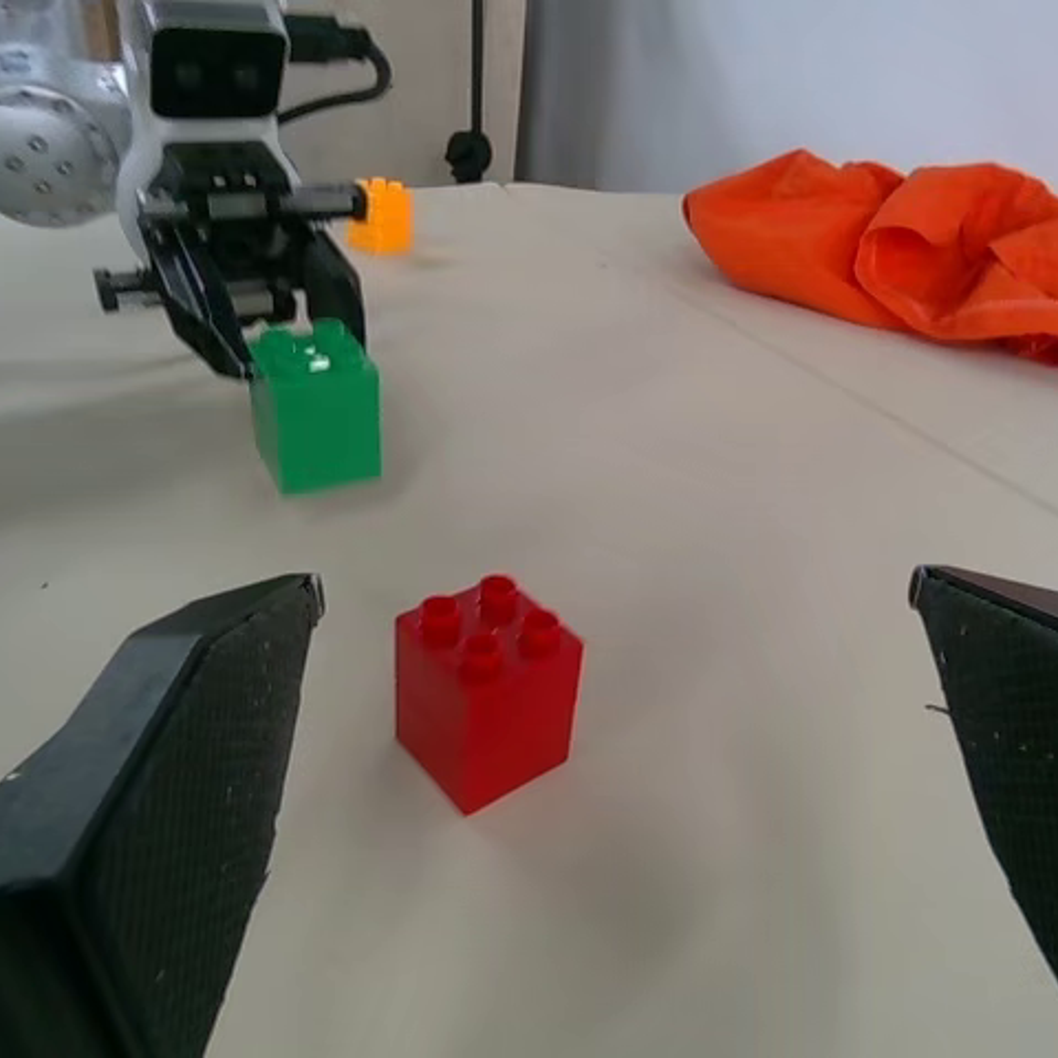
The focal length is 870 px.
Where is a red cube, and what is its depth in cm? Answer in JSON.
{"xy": [488, 691], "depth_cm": 18.1}
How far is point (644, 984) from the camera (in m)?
0.164
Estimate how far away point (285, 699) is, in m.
0.091
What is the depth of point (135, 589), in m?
0.253
